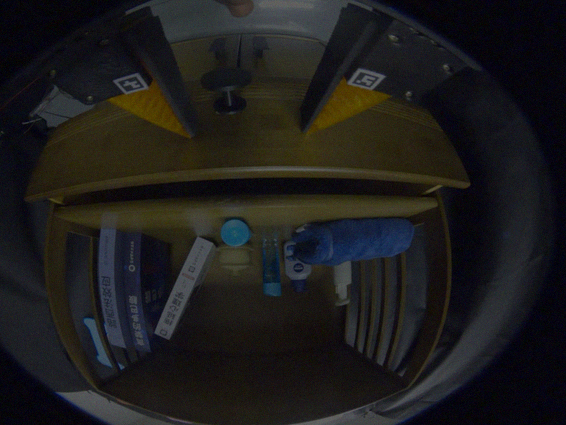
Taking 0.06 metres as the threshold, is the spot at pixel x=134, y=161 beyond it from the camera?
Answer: Yes.
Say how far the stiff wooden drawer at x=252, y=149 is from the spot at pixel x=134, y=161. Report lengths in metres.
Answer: Roughly 0.095 metres.
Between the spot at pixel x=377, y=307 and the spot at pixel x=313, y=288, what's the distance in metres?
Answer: I get 0.202 metres.
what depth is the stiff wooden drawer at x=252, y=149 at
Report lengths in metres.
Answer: The depth is 0.140 metres.
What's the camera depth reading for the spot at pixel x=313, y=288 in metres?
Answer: Roughly 0.513 metres.
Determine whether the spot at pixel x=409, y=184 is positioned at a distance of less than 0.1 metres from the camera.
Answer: No.
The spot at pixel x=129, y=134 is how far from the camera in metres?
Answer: Estimated at 0.128 metres.
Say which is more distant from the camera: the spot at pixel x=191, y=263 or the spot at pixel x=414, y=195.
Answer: The spot at pixel x=191, y=263 is farther.
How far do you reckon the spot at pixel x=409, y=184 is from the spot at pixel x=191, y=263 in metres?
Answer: It's about 0.379 metres.
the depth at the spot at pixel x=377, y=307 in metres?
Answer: Approximately 0.348 metres.
